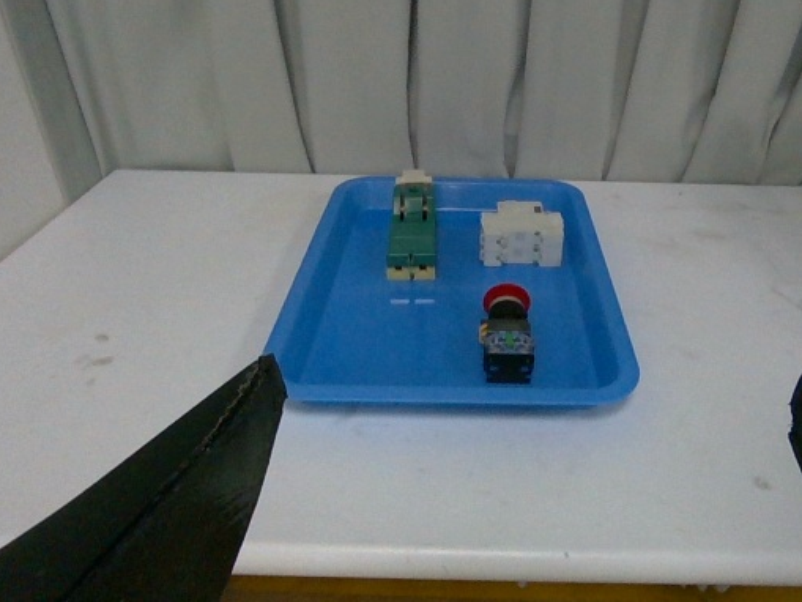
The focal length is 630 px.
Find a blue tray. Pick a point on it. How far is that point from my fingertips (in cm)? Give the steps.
Where the fingertips would meet: at (525, 365), depth ≈ 10.2 cm
Blue tray: at (356, 334), depth ≈ 50.9 cm
Ahead = object depth - fingertip depth = 50.9 - 10.2 = 40.7 cm
Right of the fingertips ≈ -10.1 cm
Down from the fingertips ≈ 6.1 cm
Total distance = sqrt(ahead^2 + right^2 + down^2) = sqrt(40.7^2 + (-10.1)^2 + 6.1^2) = 42.4 cm
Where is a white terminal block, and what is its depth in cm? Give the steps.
Pixel: (522, 232)
Opposite edges: (481, 233), (563, 233)
Size in pixels = 563 - 481 = 82 px
True size ≈ 7.6 cm
Depth = focal length * true size / size in pixels = 630 * 7.6 / 82 = 58.4 cm
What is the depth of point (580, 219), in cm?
61.9
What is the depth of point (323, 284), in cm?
54.3
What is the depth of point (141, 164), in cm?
74.8
